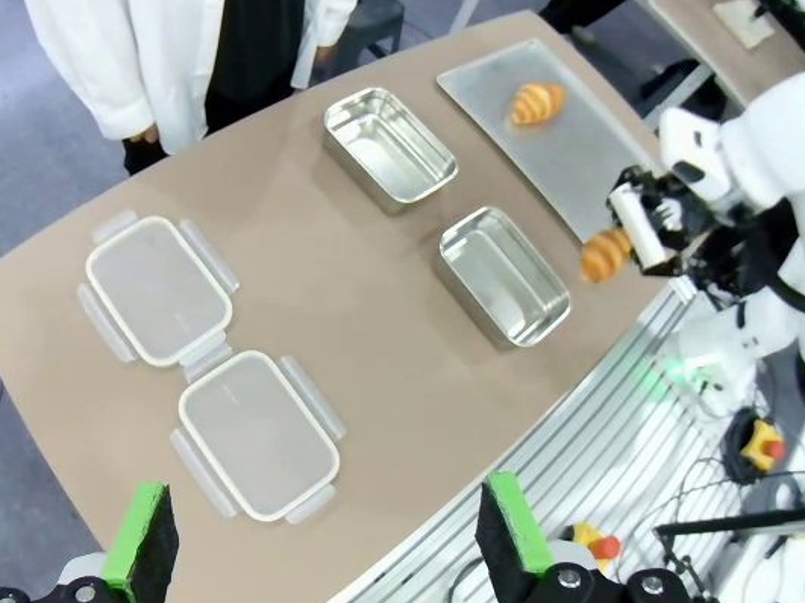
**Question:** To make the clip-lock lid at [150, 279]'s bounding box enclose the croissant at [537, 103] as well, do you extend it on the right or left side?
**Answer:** right

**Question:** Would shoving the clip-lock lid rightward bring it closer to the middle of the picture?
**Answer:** yes

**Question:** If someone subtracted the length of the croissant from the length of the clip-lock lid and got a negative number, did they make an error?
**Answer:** yes

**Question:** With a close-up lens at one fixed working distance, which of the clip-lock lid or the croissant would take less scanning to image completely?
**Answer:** the croissant

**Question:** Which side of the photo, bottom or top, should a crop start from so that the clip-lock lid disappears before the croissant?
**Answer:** bottom

